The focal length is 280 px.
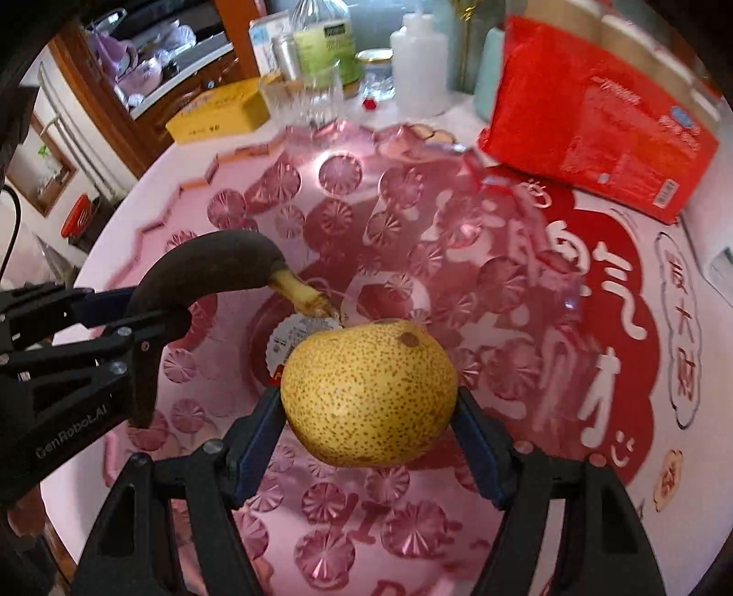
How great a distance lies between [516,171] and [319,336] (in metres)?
0.244

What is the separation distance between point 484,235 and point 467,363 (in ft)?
0.224

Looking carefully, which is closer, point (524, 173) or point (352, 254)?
point (352, 254)

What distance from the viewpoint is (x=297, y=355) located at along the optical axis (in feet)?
0.337

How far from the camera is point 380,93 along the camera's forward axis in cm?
27.2

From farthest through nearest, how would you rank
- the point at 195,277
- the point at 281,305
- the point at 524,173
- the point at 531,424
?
the point at 524,173 → the point at 281,305 → the point at 531,424 → the point at 195,277

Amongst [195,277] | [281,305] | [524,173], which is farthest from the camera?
[524,173]

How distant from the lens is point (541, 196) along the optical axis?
0.665ft

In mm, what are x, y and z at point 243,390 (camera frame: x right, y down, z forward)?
(-80, 48, 163)

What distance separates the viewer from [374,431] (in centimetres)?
8.3

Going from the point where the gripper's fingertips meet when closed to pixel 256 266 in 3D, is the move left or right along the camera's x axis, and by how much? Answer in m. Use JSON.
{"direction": "left", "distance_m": 0.056}

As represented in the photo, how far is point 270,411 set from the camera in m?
0.094

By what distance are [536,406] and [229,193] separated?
9.82 inches

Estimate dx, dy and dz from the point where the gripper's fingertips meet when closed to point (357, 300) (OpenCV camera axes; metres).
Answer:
(-0.008, -0.046, 0.050)

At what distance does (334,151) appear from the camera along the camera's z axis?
0.162 m

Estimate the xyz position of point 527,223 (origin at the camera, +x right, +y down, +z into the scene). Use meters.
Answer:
(0.079, -0.046, 0.117)

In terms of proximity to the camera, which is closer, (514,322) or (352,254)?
(514,322)

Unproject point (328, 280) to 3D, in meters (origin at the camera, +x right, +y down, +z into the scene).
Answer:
(-0.026, -0.024, 0.187)

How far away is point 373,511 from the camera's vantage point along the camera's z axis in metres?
0.133

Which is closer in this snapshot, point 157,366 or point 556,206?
point 157,366

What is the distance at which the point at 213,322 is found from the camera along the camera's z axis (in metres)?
0.177

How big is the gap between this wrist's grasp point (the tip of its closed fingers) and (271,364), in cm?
7.2

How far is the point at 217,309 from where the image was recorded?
0.180 meters

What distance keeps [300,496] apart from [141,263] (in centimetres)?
18.6

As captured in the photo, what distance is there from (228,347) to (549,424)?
216mm

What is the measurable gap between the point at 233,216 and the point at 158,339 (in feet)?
0.336

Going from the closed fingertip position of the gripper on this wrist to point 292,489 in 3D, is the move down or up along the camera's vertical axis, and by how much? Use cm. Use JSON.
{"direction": "down", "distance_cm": 6.9}
